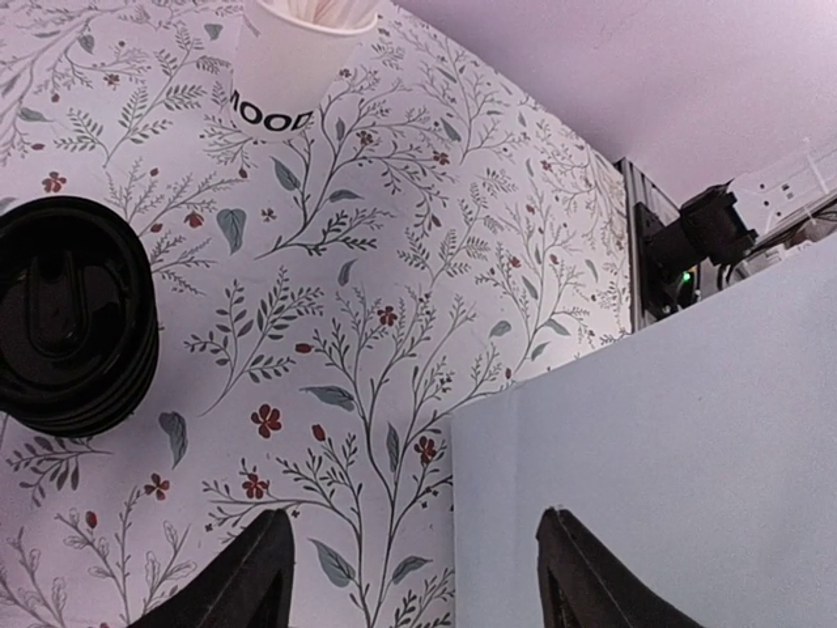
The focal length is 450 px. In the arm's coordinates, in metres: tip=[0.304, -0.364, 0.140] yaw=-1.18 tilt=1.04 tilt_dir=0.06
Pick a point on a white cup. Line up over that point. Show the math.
White cup: at (289, 58)
Where the gripper would land: (284, 528)
Offset right in the picture ~ -0.056 m
Offset up in the picture ~ 0.244 m
Picture right, in the arm's axes = (cos(yaw), sin(yaw)) = (cos(-1.18), sin(-1.18)) = (0.381, -0.925)
Picture up, in the arm's axes = (-sin(yaw), cos(yaw)) = (0.925, 0.381)
Move = offset right * picture right + offset up * picture up = -0.056 * (0.381, -0.925) + 0.244 * (0.925, 0.381) = (0.204, 0.145) m
Target = tip + move = (0.304, -0.364) + (0.204, 0.145) = (0.508, -0.219) m
Length of the move = sqrt(0.204**2 + 0.145**2) = 0.250 m
Already lined up (within 0.02 m)? 0.250 >= 0.02, so no
